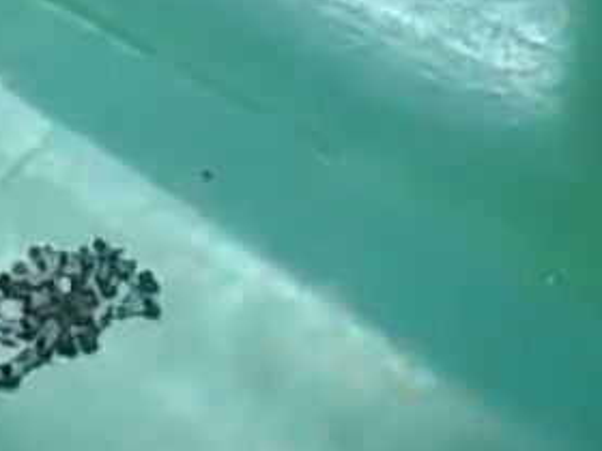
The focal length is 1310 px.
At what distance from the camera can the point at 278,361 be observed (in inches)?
17.33

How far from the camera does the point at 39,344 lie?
0.457 metres

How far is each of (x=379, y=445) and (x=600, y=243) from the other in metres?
0.165

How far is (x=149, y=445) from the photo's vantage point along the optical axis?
1.399 ft

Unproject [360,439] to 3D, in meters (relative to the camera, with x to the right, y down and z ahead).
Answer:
(0.019, 0.068, 0.413)

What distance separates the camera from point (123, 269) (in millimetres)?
471

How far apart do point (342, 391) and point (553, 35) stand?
277 mm

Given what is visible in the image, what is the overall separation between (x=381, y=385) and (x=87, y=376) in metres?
0.101

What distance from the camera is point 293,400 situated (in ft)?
1.403

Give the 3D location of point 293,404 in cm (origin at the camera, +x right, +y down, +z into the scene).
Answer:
(-0.2, 5.9, 42.6)

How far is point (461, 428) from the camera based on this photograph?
40.6cm

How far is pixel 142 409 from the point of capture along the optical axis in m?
0.437

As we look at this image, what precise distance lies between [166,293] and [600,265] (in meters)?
0.176

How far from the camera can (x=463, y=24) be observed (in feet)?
2.157

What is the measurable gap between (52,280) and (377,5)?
26.3 centimetres

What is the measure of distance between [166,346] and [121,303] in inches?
0.93

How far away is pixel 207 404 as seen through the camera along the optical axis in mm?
434

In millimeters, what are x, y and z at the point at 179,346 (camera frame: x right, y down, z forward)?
(-42, 42, 452)
